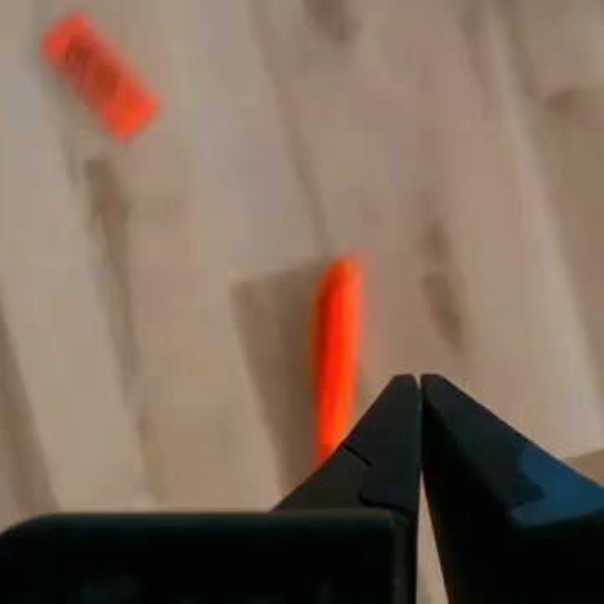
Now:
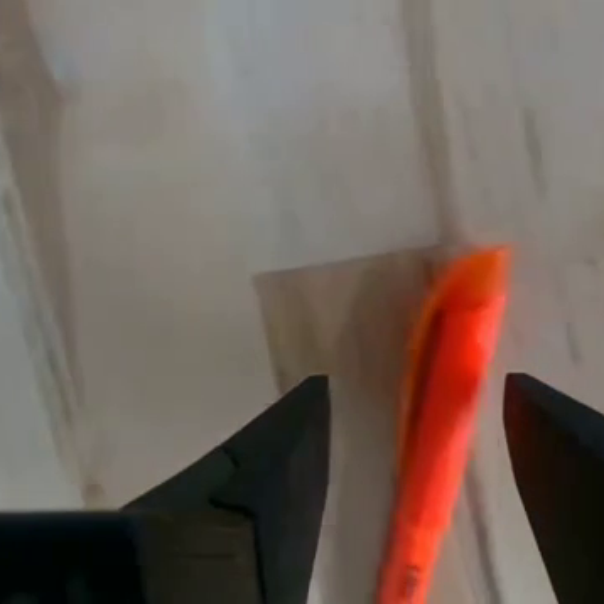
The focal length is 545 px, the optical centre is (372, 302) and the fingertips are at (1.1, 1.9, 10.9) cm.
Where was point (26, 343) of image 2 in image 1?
[107, 339]
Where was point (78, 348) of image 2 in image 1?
[135, 339]
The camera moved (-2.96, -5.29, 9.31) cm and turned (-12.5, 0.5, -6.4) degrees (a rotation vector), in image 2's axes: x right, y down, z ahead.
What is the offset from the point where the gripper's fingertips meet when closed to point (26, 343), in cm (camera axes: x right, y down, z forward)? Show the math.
In image 1: (107, 339)
Lens distortion: small
Corrected for the turn = (107, 339) rotated by (12.5, -0.5, 6.4) degrees = (101, 189)
Parallax in y = 189 - 343 = -154 px
Pixels from centre = 189 - 302 = -113 px
Depth = (focal length × move down - pixels from centre × move ahead) / parallax = (545 × (-5.29) - (-113) × 9.31) / (-154) = (-2883.05 - (-1052.03)) / (-154) = -1831.02 / (-154) = 11.9 cm
Right of the camera = (x - centre x) × depth / focal length = (26 - 372) × 11.9 / 545 = -7.6 cm
Down from the camera = (y - centre y) × depth / focal length = (343 - 302) × 11.9 / 545 = 0.9 cm
Offset = (right, down, depth) - fingertips = (-7.6, 0.9, 11.9) - (1.1, 1.9, 10.9) = (-8.7, -1.0, 1.0) cm
Between the fingers? no
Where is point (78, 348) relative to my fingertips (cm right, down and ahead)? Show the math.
In image 1: (135, 339)
Lens distortion: small
Corrected for the turn = (135, 339) rotated by (12.5, -0.5, 6.4) degrees = (130, 192)
Parallax in y = 192 - 348 = -156 px
Pixels from centre = 192 - 302 = -110 px
Depth = (focal length × move down - pixels from centre × move ahead) / parallax = (545 × (-5.29) - (-110) × 9.31) / (-156) = (-2883.05 - (-1024.1)) / (-156) = -1858.95 / (-156) = 11.9 cm
Right of the camera = (x - centre x) × depth / focal length = (78 - 372) × 11.9 / 545 = -6.4 cm
Down from the camera = (y - centre y) × depth / focal length = (348 - 302) × 11.9 / 545 = 1.0 cm
Offset = (right, down, depth) - fingertips = (-6.4, 1.0, 11.9) - (1.1, 1.9, 10.9) = (-7.5, -0.9, 1.0) cm
Between the fingers? no
